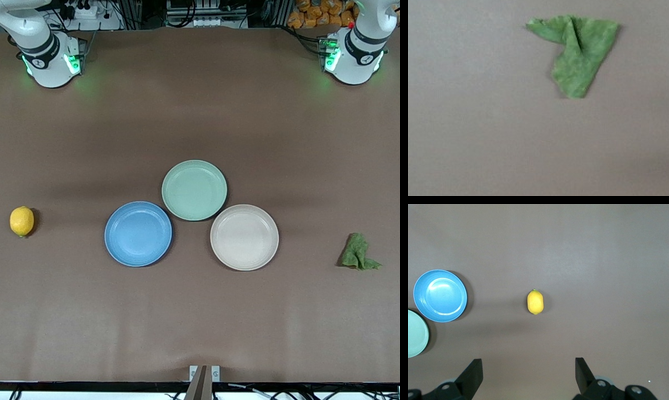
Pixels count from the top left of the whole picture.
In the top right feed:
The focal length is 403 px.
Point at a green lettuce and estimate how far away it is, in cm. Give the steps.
Position in the image: (577, 51)
Edge pixels: (563, 95), (574, 16)
Apparent size = √((574 - 563)² + (95 - 16)²) = 80 px
Physical size ≈ 10.4 cm
Depth = focal length · physical size / apparent size = 403 · 10.4 / 80 = 52.4 cm
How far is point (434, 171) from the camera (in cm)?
56.9
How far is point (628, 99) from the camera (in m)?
0.553
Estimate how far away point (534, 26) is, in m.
0.525
